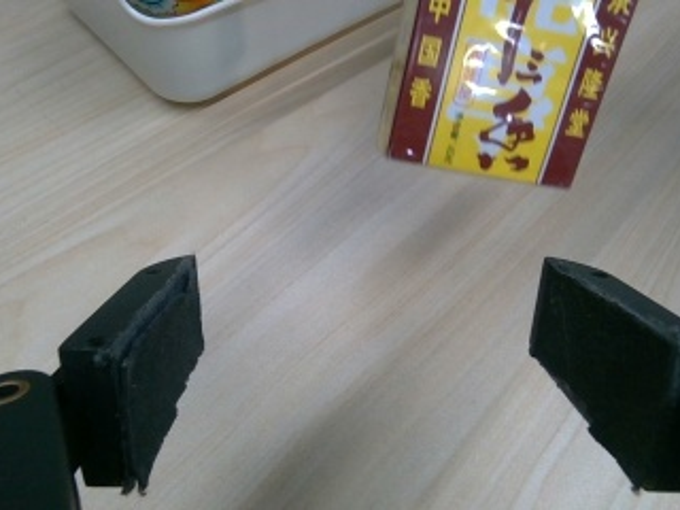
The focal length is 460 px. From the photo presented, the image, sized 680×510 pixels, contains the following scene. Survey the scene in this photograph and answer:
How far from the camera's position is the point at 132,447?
6.5 centimetres

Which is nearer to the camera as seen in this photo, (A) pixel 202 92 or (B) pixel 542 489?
(B) pixel 542 489

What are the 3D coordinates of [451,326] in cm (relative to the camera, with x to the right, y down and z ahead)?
(4.3, 2.7, 17.8)

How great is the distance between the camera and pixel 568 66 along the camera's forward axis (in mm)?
126

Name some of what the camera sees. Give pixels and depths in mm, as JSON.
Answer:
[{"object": "box", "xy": [513, 79], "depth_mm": 127}]

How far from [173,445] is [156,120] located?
0.493ft

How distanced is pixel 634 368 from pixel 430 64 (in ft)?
0.294

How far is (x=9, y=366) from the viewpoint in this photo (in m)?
0.156

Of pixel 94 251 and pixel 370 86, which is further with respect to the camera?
pixel 370 86

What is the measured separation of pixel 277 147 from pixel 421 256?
0.085 m

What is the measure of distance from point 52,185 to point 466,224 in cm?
18.1

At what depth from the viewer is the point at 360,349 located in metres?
0.170

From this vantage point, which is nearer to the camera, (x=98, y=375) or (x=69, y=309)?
(x=98, y=375)

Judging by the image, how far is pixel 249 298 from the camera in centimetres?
17.7

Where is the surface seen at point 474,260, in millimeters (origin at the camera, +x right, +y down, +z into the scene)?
(56, 2, 194)

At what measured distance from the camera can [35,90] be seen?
0.737 ft

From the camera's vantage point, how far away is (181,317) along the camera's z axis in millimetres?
82

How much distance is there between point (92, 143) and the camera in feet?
0.688
